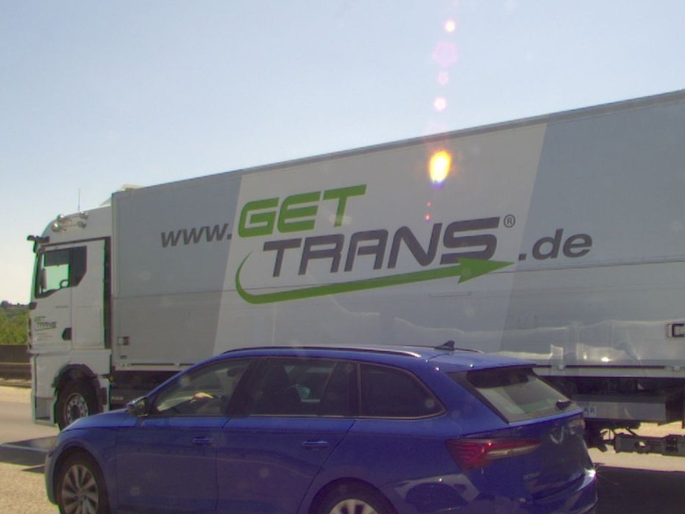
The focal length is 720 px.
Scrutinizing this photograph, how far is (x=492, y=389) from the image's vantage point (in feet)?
13.7

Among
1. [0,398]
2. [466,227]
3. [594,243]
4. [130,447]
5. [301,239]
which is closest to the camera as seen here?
[130,447]

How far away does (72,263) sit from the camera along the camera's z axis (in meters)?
11.6

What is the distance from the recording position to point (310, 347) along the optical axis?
489 centimetres

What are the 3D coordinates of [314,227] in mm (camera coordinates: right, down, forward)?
(-322, -326, 8797)

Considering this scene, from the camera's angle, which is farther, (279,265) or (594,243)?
(279,265)

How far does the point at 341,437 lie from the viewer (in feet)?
14.1

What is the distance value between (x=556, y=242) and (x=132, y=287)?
632 centimetres

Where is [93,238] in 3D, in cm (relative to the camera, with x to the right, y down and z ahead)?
(-372, -24, 1133)

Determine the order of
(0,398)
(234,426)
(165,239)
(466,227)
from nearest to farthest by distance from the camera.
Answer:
(234,426)
(466,227)
(165,239)
(0,398)

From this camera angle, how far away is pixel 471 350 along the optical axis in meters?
5.21

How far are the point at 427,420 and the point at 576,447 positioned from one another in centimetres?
101

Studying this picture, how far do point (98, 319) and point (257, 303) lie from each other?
3167 mm

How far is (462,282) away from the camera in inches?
296

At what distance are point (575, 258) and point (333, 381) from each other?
3.37 meters

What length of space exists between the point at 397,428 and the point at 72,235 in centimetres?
886

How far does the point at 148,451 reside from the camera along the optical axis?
5.24 m

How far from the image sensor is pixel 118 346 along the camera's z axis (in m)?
10.8

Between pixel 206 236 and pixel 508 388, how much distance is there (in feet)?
19.7

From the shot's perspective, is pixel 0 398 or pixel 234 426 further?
pixel 0 398

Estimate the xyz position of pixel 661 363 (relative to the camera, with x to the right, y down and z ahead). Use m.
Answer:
(2.87, 0.91, 6.21)

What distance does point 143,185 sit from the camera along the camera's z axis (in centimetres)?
1163

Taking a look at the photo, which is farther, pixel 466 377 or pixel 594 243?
pixel 594 243
